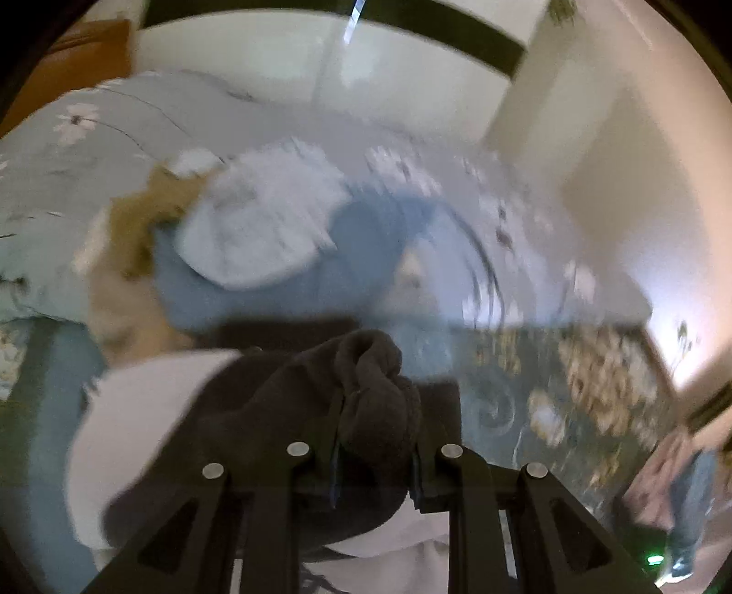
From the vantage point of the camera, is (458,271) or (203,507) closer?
(203,507)

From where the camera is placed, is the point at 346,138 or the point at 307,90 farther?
the point at 307,90

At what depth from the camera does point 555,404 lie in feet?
0.97

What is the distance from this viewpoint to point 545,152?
105.3cm

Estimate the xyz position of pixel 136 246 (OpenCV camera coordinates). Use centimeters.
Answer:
(-25.3, -6.1, 22.9)

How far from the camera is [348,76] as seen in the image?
0.87m

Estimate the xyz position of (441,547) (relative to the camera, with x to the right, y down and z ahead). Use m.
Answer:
(0.067, 0.219, 0.165)

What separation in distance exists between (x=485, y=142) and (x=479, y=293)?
4.574 ft

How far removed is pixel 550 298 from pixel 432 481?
40.9cm

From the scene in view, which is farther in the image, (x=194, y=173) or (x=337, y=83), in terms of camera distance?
(x=337, y=83)

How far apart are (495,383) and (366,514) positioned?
27.3cm

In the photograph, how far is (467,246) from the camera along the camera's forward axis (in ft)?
1.29

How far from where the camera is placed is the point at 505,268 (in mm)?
387

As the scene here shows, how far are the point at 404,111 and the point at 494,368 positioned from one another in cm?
119.6

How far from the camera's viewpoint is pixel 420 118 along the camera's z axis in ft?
3.62

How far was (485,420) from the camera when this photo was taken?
0.26 m

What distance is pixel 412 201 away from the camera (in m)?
0.40
